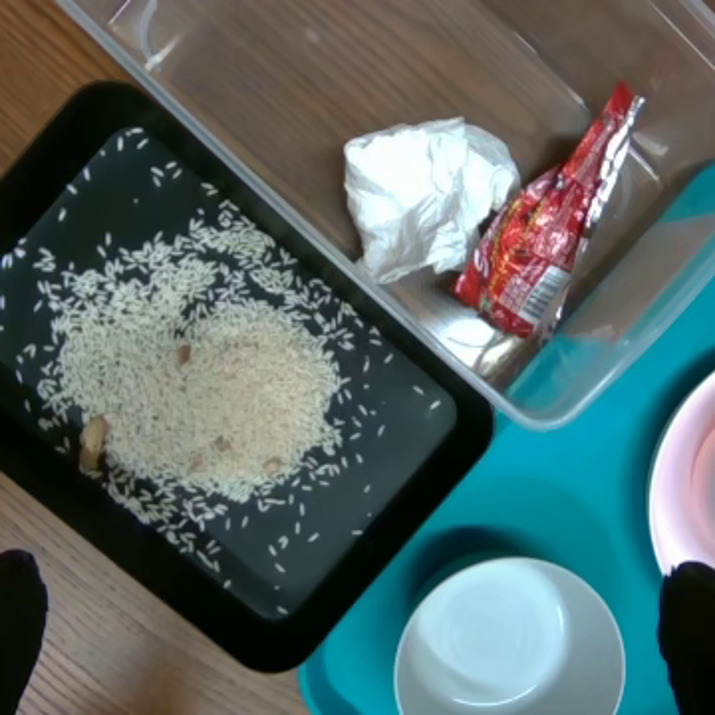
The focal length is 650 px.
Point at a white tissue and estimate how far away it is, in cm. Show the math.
Position in the image: (429, 171)
Edge pixels: (351, 211), (517, 180)
Size in pixels = √((517 - 351)² + (211 - 180)²) = 169 px
Physical size ≈ 8.5 cm
Distance from the camera = focal length · physical size / size in pixels = 650 · 8.5 / 169 = 32.7 cm
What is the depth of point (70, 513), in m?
0.340
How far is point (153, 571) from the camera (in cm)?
35.1
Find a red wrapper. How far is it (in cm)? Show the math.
Position in the image: (515, 279)
Edge pixels: (493, 324), (627, 87)
Size in pixels = √((627 - 493)² + (324 - 87)²) = 272 px
Physical size ≈ 13.4 cm
Distance from the camera = focal length · physical size / size in pixels = 650 · 13.4 / 272 = 32.0 cm
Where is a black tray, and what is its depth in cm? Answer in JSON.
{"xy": [267, 616], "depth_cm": 36.5}
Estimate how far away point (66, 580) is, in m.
0.361
